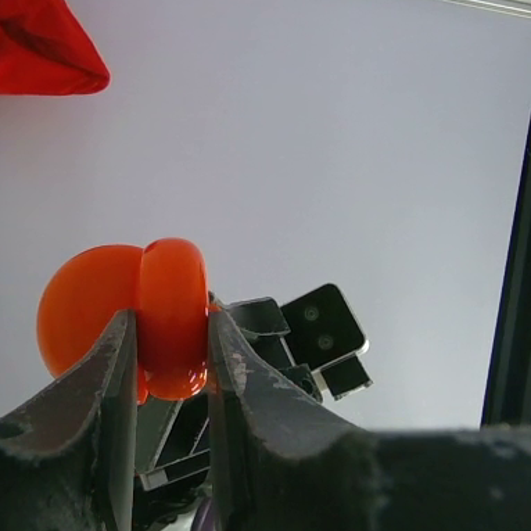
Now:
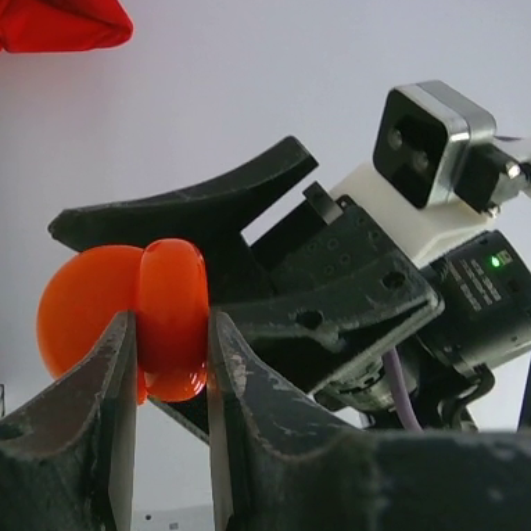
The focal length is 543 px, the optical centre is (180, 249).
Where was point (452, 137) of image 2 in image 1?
moved
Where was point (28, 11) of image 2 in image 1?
[13, 56]
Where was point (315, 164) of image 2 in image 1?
moved
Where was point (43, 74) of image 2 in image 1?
[23, 117]
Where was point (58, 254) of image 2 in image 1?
[25, 290]
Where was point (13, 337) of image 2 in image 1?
out of view
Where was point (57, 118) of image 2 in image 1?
[33, 159]
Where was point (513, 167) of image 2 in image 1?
moved
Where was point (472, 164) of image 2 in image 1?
moved
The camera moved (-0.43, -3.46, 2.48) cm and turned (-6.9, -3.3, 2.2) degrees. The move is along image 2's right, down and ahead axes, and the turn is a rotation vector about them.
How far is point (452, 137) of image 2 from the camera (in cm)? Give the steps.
Same point in image 1: it moved, so can't triangulate
Estimated depth ~ 20.2 cm
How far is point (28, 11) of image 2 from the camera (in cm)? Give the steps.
Same point in image 1: (13, 56)
Lens distortion: small
Without the rotation = (13, 56) rotated by (6.9, 3.3, -2.2) degrees = (30, -11)
Shift in y = -11 - 11 = -22 px
Pixels from centre = -11 - 249 = -260 px
Depth = (focal length * move down - pixels from centre * move ahead) / shift = (543 * (-3.46) - (-260) * 2.48) / (-22) = (-1878.78 - (-644.8)) / (-22) = -1233.98 / (-22) = 56.1 cm
